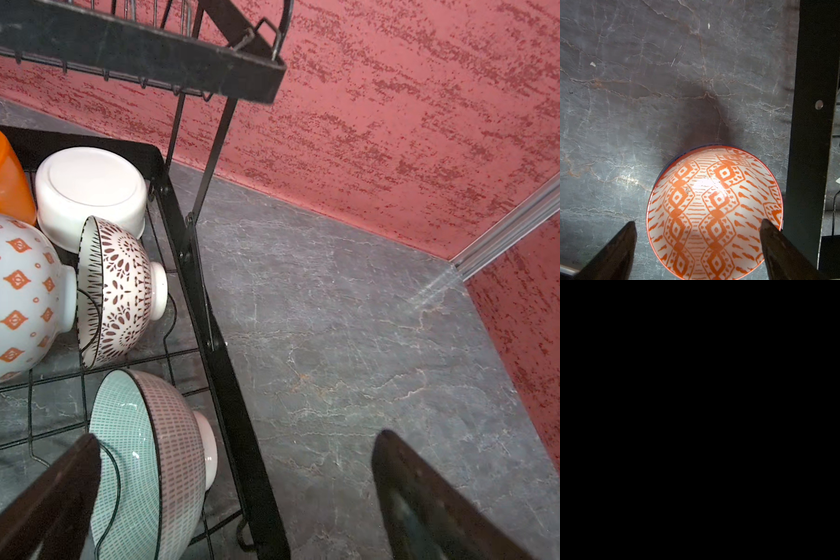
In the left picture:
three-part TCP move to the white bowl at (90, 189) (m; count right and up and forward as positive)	[-0.133, 0.018, 0.242]
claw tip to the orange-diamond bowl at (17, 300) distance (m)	0.162
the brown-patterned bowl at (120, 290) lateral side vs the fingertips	left
